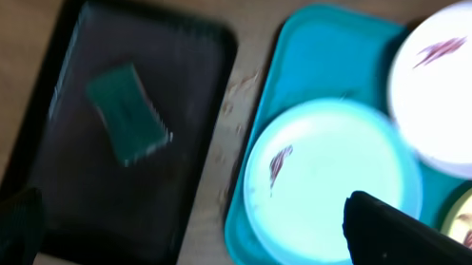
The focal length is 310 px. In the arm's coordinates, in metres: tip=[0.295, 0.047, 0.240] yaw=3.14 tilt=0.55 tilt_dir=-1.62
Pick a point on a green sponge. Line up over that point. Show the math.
Green sponge: at (129, 112)
Spot straight below the gripper: (187, 147)
Error right in the image ≈ -0.063 m
Error up in the image ≈ 0.037 m
Image right, in the arm's axes = (cos(yaw), sin(yaw)) = (cos(3.14), sin(3.14)) = (-1.000, 0.002)
Image up, in the arm's axes = (-sin(yaw), cos(yaw)) = (-0.002, -1.000)
Move = error right × image right + error up × image up = -0.063 × (-1.000, 0.002) + 0.037 × (-0.002, -1.000) = (0.063, -0.037) m
Goal = tip + move = (0.295, 0.047) + (0.063, -0.037) = (0.358, 0.010) m
Length of the move = √(0.063² + (-0.037)²) = 0.073 m
Lined up to begin with (within 0.02 m)? 0.073 ≥ 0.02, so no
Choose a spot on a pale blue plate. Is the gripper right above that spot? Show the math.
Pale blue plate: at (327, 175)
Spot straight below the gripper: (187, 147)
Error right in the image ≈ 0.154 m
Error up in the image ≈ -0.030 m
Image right, in the arm's axes = (cos(yaw), sin(yaw)) = (cos(3.14), sin(3.14)) = (-1.000, 0.002)
Image up, in the arm's axes = (-sin(yaw), cos(yaw)) = (-0.002, -1.000)
Move = error right × image right + error up × image up = 0.154 × (-1.000, 0.002) + (-0.030) × (-0.002, -1.000) = (-0.154, 0.030) m
Goal = tip + move = (0.295, 0.047) + (-0.154, 0.030) = (0.141, 0.077) m
Length of the move = √((-0.154)² + 0.030²) = 0.157 m
Lined up (within 0.02 m)? 0.157 ≥ 0.02, so no
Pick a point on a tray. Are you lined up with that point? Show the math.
Tray: at (318, 48)
Spot straight below the gripper: (187, 147)
Error right in the image ≈ 0.147 m
Error up in the image ≈ 0.111 m
Image right, in the arm's axes = (cos(yaw), sin(yaw)) = (cos(3.14), sin(3.14)) = (-1.000, 0.002)
Image up, in the arm's axes = (-sin(yaw), cos(yaw)) = (-0.002, -1.000)
Move = error right × image right + error up × image up = 0.147 × (-1.000, 0.002) + 0.111 × (-0.002, -1.000) = (-0.147, -0.111) m
Goal = tip + move = (0.295, 0.047) + (-0.147, -0.111) = (0.148, -0.064) m
Length of the move = √((-0.147)² + (-0.111)²) = 0.184 m
Lined up (within 0.02 m)? 0.184 ≥ 0.02, so no
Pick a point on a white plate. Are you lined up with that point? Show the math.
White plate: at (451, 85)
Spot straight below the gripper: (187, 147)
Error right in the image ≈ 0.294 m
Error up in the image ≈ 0.069 m
Image right, in the arm's axes = (cos(yaw), sin(yaw)) = (cos(3.14), sin(3.14)) = (-1.000, 0.002)
Image up, in the arm's axes = (-sin(yaw), cos(yaw)) = (-0.002, -1.000)
Move = error right × image right + error up × image up = 0.294 × (-1.000, 0.002) + 0.069 × (-0.002, -1.000) = (-0.294, -0.068) m
Goal = tip + move = (0.295, 0.047) + (-0.294, -0.068) = (0.001, -0.021) m
Length of the move = √((-0.294)² + (-0.068)²) = 0.302 m
Lined up (within 0.02 m)? 0.302 ≥ 0.02, so no
